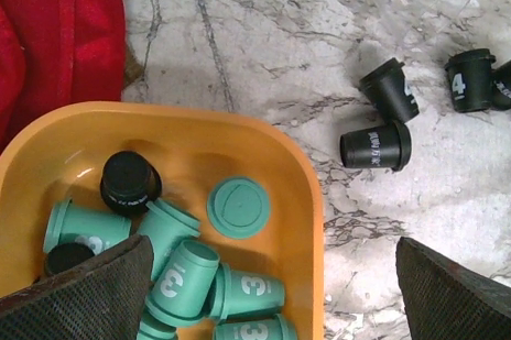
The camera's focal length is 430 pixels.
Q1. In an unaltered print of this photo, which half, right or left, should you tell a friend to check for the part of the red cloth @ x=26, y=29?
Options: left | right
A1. left

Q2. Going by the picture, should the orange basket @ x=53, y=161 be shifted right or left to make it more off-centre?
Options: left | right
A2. left

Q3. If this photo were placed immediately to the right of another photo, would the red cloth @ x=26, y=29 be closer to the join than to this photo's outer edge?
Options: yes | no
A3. yes

